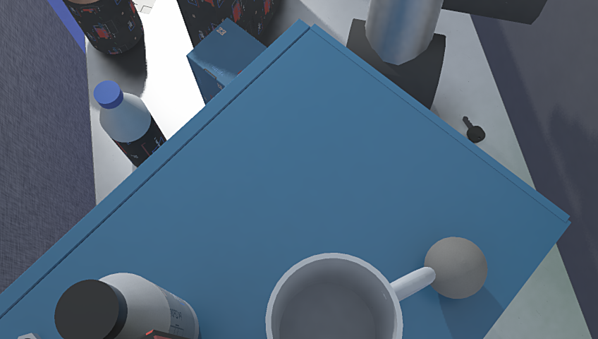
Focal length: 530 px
I'd like the distance from the camera to the mug @ (340, 300). Reply in plain English.
Answer: Looks like 382 mm.
what's the real distance the ball @ (457, 267) to the key @ (474, 131)
Reply in plain English.
Answer: It's about 469 mm.
Is the key @ (474, 131) further away from the camera than the bottle @ (127, 122)?
Answer: Yes
Which lies at the greater depth: the point at (204, 102) or the ball @ (457, 267)? Reply in plain English.
Answer: The point at (204, 102), by depth.
Tell me how far into the scene the point at (46, 263) sits, measured from the camera. Reply in plain English.
Answer: Maybe 398 mm.
How much depth separates the point at (430, 25) from the point at (118, 34)? Reply in plain English.
Answer: By about 186 mm.
Depth reading at the point at (84, 247)? Reply in plain English.
Answer: The depth is 402 mm.
